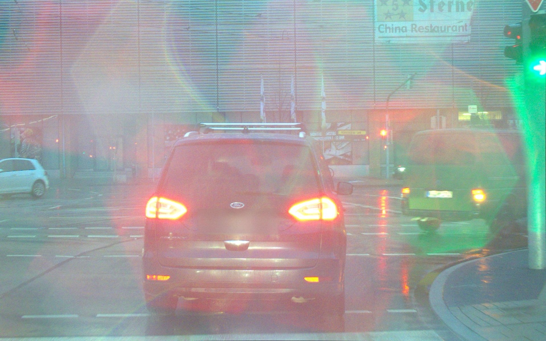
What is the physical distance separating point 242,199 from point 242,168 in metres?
0.26

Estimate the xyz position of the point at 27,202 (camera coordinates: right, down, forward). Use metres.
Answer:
(-8.35, 1.20, 33.44)

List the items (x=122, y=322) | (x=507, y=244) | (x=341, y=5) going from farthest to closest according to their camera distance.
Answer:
(x=341, y=5) > (x=507, y=244) > (x=122, y=322)

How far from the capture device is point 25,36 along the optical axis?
67.2 m

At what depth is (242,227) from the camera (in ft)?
26.2

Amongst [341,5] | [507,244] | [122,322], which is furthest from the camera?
[341,5]

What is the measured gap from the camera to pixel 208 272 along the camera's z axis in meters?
8.01

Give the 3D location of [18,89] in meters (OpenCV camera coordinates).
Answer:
(-17.40, -5.29, 67.23)

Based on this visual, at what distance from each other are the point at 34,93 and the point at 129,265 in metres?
61.4

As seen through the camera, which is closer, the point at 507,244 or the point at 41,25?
the point at 507,244

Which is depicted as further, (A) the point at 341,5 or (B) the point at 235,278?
(A) the point at 341,5

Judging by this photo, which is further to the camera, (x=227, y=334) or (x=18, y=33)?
(x=18, y=33)

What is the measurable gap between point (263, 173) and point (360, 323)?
1.46 meters

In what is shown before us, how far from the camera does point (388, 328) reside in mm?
7950

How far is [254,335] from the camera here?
7931mm

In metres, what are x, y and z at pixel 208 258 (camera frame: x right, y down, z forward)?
(-0.52, 0.75, 8.02)

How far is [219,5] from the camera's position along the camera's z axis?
66774mm

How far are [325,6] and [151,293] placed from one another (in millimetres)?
59865

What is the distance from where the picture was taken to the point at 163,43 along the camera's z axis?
67009 millimetres

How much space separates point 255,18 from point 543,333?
59.8m

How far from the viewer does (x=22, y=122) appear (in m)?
67.9

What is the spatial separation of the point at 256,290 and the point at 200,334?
0.57m

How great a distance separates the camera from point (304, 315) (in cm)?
798
